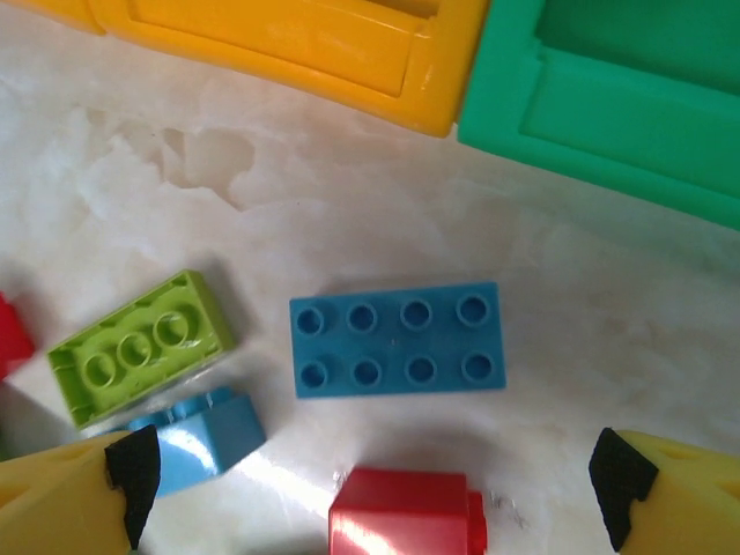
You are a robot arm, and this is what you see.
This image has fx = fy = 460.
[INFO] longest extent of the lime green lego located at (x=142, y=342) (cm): 6
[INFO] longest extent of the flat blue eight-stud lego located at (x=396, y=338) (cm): 6
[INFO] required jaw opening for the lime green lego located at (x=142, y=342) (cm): 3
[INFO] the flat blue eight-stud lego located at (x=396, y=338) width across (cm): 3
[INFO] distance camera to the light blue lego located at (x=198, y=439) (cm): 13
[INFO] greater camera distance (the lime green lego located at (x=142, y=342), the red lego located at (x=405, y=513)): lime green lego
